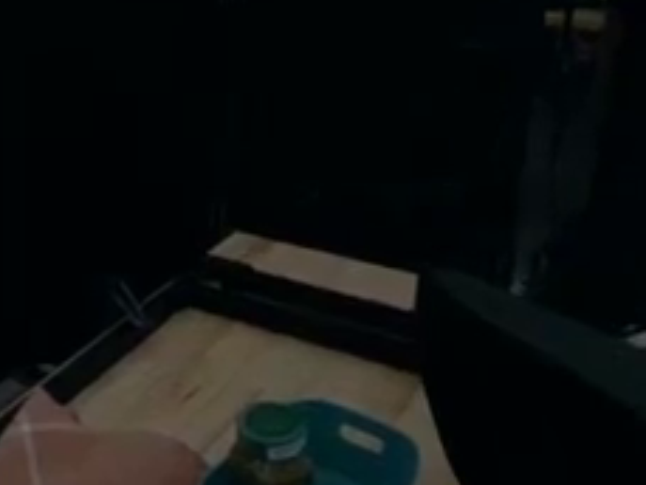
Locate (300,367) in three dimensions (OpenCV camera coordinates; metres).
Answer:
(-0.025, 0.114, 0.867)

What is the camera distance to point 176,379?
0.832m

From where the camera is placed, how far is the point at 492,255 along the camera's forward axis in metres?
1.590

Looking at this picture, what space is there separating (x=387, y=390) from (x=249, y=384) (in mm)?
119

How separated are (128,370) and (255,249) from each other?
269mm

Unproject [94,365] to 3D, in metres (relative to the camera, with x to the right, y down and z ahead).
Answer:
(-0.209, 0.114, 0.829)

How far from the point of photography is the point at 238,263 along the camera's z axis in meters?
1.008

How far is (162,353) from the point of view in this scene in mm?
868

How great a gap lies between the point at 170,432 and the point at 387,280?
33.3 cm

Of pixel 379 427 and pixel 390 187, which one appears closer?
pixel 379 427

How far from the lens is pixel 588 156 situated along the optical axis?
0.750m

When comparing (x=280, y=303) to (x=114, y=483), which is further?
(x=280, y=303)

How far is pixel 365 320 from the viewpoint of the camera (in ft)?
3.043

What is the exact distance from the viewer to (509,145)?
154.0cm

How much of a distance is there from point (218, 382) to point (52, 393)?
0.493 ft

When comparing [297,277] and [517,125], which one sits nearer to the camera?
[297,277]

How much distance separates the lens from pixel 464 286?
0.354ft

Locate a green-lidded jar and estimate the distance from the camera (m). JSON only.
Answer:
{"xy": [272, 461], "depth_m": 0.601}
